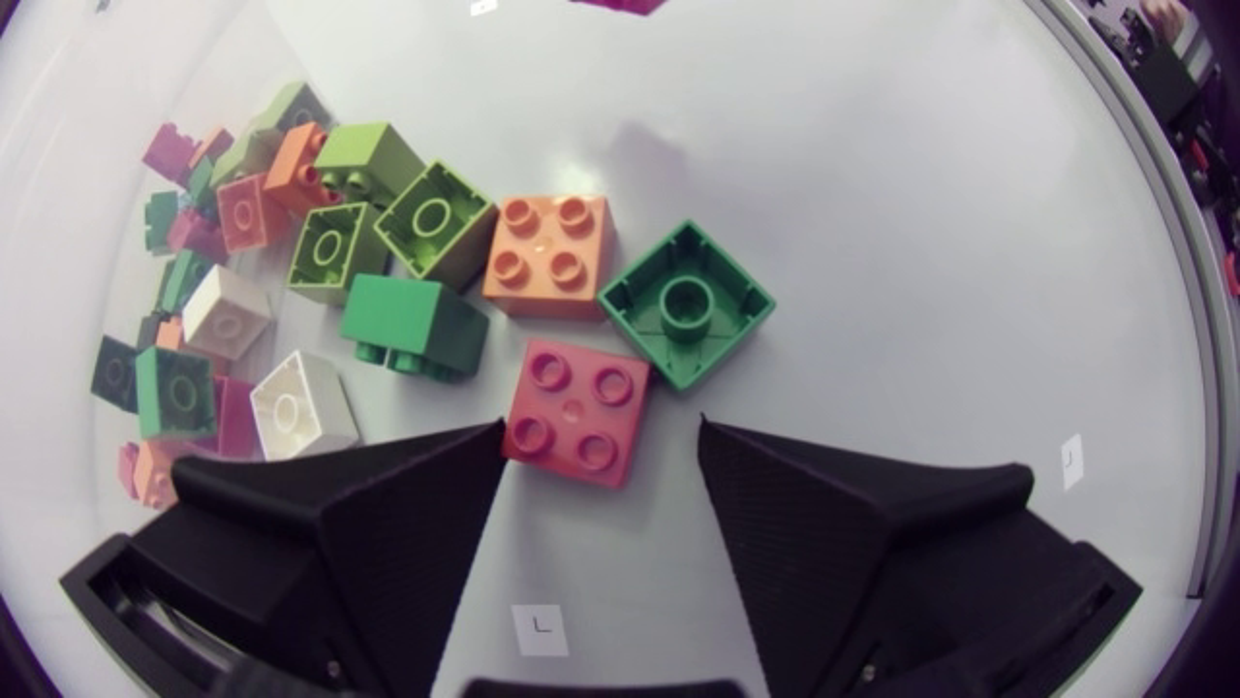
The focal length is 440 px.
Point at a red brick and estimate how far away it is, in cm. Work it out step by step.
Location: (578, 412)
Opposite edges: (514, 397), (639, 427)
Apparent size = √((639 − 514)² + (427 − 397)²) = 129 px
Physical size ≈ 3.2 cm
Depth = focal length × physical size / apparent size = 440 × 3.2 / 129 = 10.9 cm
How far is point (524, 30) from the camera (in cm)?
17.9
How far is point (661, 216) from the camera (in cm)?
13.6
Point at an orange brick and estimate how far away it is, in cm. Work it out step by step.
Location: (549, 253)
Opposite edges: (488, 253), (608, 258)
Apparent size = √((608 − 488)² + (258 − 253)²) = 120 px
Physical size ≈ 3.3 cm
Depth = focal length × physical size / apparent size = 440 × 3.3 / 120 = 12.1 cm
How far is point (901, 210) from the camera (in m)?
0.123
